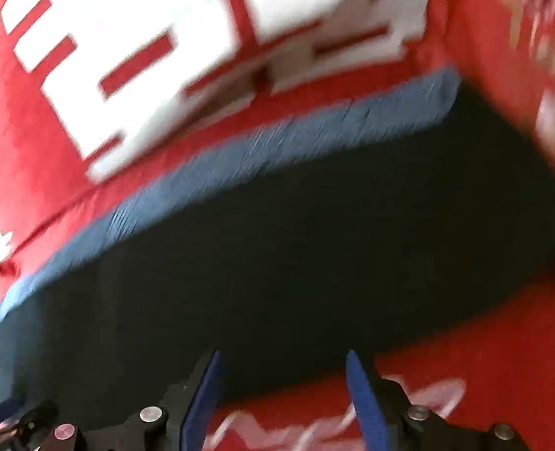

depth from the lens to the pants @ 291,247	15.4 cm
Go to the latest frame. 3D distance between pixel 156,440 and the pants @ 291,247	11.0 cm
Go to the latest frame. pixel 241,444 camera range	13.0 cm
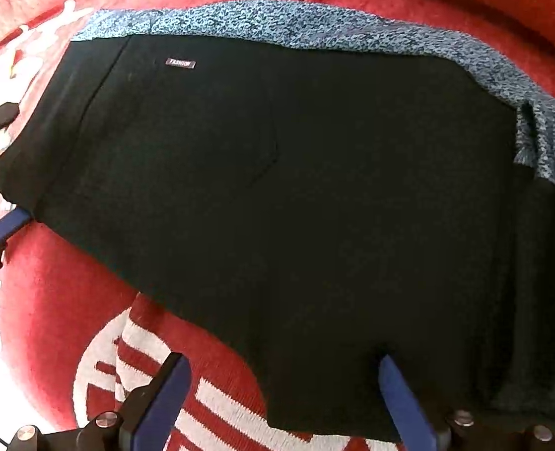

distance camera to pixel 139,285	15.5 cm
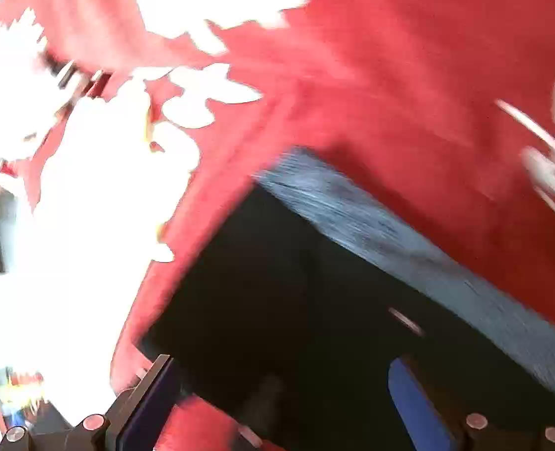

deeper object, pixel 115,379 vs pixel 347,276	pixel 115,379
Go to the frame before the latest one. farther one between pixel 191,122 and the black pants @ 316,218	pixel 191,122
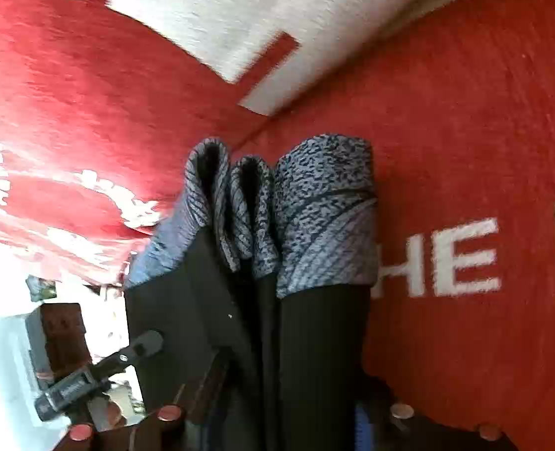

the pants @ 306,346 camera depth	8.9 cm
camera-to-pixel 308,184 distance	10.2 cm
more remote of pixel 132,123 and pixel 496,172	pixel 132,123
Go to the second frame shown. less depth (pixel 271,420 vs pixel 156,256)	pixel 271,420
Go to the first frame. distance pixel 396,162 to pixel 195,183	12.3 cm
